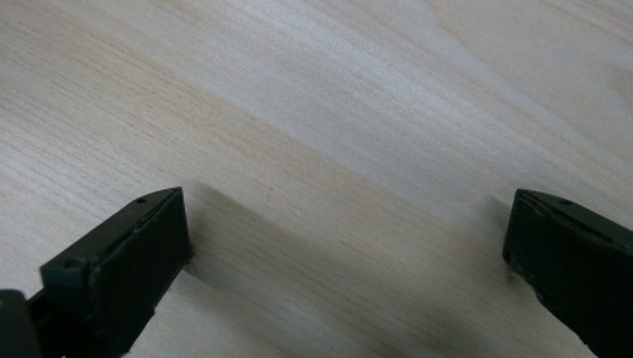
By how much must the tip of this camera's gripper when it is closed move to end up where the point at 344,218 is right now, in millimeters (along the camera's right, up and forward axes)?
(-1, -5, -18)

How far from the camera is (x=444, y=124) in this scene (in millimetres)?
96

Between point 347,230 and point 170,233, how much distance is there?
0.047 metres

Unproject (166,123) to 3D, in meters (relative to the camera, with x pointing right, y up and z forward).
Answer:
(-0.045, 0.017, 0.098)

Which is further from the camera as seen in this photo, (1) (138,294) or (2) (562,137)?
(2) (562,137)

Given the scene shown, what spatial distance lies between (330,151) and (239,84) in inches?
1.35

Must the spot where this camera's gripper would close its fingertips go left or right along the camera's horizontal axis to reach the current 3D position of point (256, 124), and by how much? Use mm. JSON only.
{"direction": "left", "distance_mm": 27}

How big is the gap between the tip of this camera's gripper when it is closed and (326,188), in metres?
0.019

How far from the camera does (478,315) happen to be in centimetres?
9.1

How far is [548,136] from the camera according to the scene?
0.095 meters

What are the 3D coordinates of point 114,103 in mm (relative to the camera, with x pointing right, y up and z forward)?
(-62, 23, 98)

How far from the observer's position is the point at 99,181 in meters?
0.096

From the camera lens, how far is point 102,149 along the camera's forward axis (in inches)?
3.83

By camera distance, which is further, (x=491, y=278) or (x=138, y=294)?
(x=491, y=278)

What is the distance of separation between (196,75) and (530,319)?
12.1 centimetres

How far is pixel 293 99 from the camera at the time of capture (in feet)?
0.319

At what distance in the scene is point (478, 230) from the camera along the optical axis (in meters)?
0.093

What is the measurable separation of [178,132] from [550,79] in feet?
0.370

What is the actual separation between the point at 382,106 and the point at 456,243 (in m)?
0.045

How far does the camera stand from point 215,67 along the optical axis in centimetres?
9.9

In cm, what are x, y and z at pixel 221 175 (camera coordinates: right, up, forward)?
(-2.8, 0.1, 9.6)

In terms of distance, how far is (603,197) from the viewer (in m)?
0.094

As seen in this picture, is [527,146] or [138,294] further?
[527,146]

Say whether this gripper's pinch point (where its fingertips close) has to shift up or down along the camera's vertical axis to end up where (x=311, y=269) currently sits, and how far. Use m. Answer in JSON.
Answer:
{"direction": "down", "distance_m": 0.019}

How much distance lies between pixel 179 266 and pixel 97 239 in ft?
0.075
